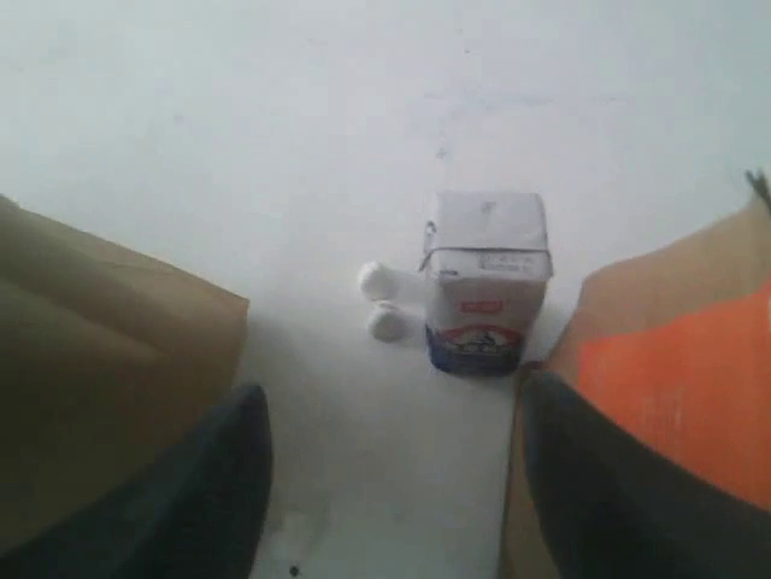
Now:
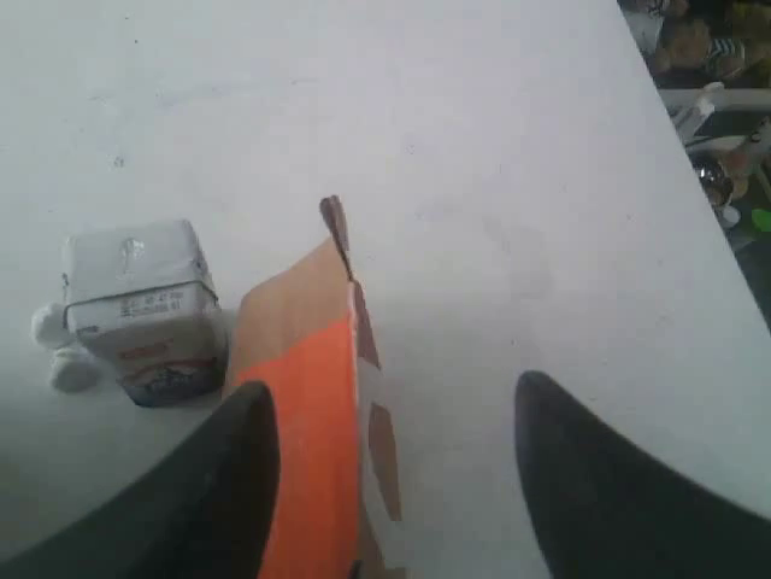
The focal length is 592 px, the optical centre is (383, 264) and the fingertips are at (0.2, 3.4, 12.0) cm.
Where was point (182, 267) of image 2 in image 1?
[534, 236]
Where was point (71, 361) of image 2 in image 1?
[389, 312]
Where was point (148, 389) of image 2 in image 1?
[460, 349]
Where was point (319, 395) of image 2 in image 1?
[712, 367]
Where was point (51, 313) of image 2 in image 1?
[377, 268]
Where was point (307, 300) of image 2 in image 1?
[685, 280]
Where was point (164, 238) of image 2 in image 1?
[520, 207]
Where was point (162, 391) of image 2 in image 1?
[468, 356]
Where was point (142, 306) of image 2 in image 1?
[497, 263]
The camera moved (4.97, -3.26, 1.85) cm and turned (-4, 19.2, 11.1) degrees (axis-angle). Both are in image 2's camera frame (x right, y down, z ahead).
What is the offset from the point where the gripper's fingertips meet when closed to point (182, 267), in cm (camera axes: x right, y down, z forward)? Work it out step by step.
Match in image 1: (534, 236)
Lens distortion: small
Without the rotation = (534, 236) rotated by (4, -19.2, -11.1) degrees = (322, 187)
Shift in x = 322 - 182 = 140 px
Pixels from centre = 322 - 383 = -61 px
Depth = (focal length * move right - pixels from centre * move ahead) / shift = (592 * 4.97 - (-61) * 1.85) / 140 = (2942.24 - (-112.85)) / 140 = 3055.09 / 140 = 21.8 cm
Right of the camera = (x - centre x) * depth / focal length = (182 - 383) * 21.8 / 592 = -7.4 cm
Down from the camera = (y - centre y) * depth / focal length = (267 - 264) * 21.8 / 592 = 0.1 cm
From the fingertips = (right, down, depth) - fingertips = (-7.4, 0.1, 21.8) - (0.2, 3.4, 12.0) = (-7.6, -3.3, 9.8) cm
Would closing now pinch that exact spot? no
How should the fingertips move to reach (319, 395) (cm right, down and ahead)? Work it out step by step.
Match in image 1: (712, 367)
Lens distortion: small
Without the rotation = (712, 367) rotated by (4, -19.2, -11.1) degrees = (493, 276)
Shift in x = 493 - 319 = 174 px
Pixels from centre = 493 - 383 = 110 px
Depth = (focal length * move right - pixels from centre * move ahead) / shift = (592 * 4.97 - 110 * 1.85) / 174 = (2942.24 - 203.5) / 174 = 2738.74 / 174 = 15.7 cm
Right of the camera = (x - centre x) * depth / focal length = (319 - 383) * 15.7 / 592 = -1.7 cm
Down from the camera = (y - centre y) * depth / focal length = (395 - 264) * 15.7 / 592 = 3.5 cm
From the fingertips = (right, down, depth) - fingertips = (-1.7, 3.5, 15.7) - (0.2, 3.4, 12.0) = (-1.9, 0.1, 3.7) cm
Would closing now pinch that exact spot? no
